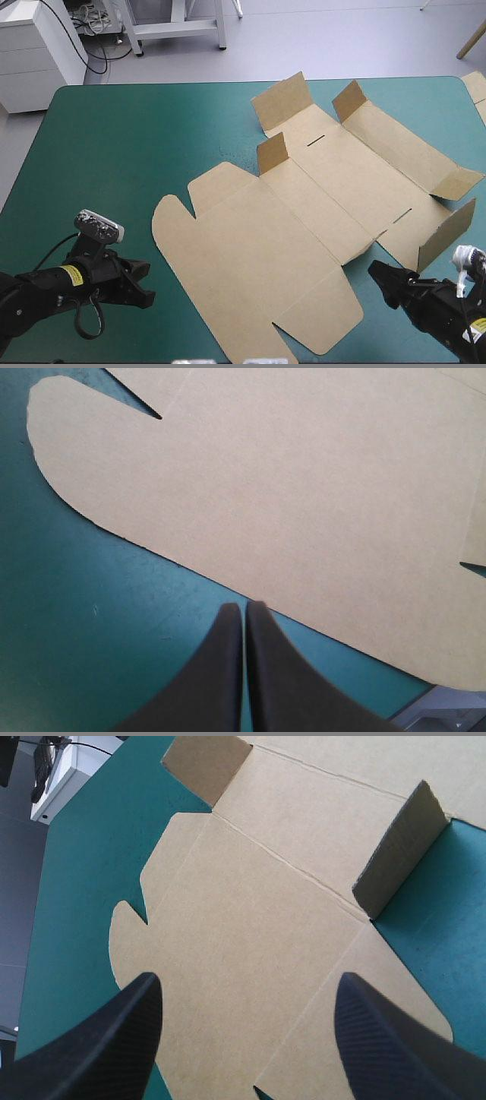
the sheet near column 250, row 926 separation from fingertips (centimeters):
27.6
